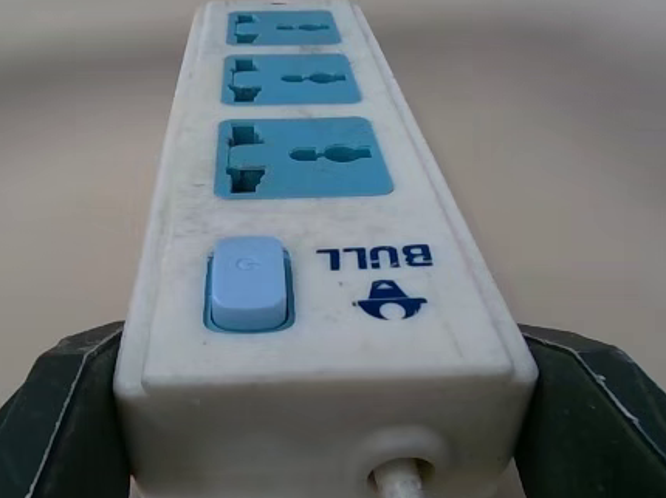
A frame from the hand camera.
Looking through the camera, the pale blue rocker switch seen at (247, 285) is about 8.4 cm away.
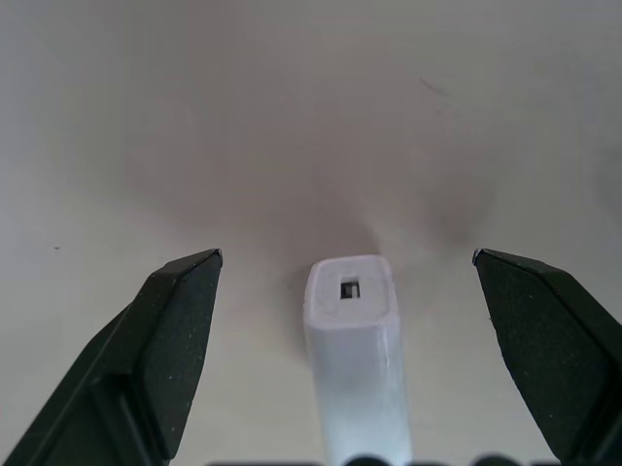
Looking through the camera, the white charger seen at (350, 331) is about 8.5 cm away.
